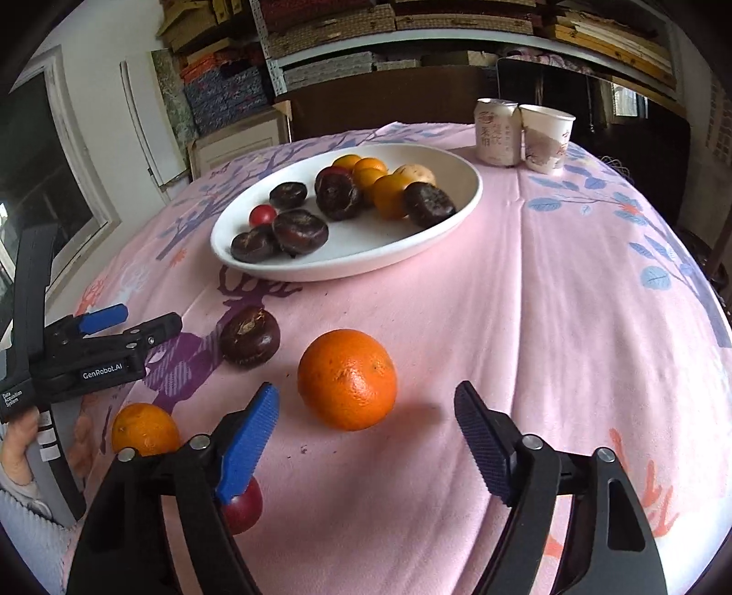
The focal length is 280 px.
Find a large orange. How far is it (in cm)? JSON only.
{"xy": [347, 379], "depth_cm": 10.6}
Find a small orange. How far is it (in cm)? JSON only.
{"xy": [145, 430], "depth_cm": 10.4}
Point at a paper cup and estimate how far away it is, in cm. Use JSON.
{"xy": [547, 137], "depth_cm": 23.6}
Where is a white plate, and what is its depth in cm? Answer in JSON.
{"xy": [462, 208], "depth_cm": 18.3}
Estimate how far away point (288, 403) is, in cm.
14.3
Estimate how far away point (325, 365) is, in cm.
10.9
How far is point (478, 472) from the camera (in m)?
0.10
